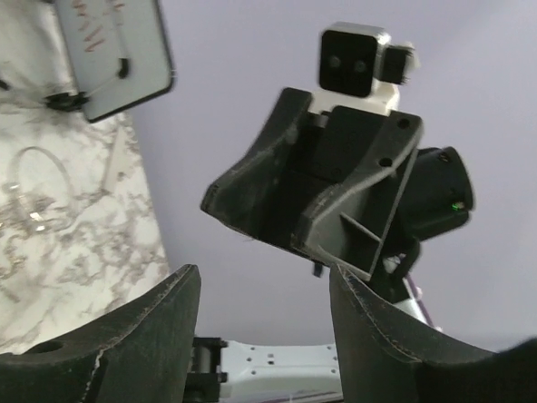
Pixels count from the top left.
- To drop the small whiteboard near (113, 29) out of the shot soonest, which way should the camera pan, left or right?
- right
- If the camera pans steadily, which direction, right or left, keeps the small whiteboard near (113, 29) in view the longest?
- left
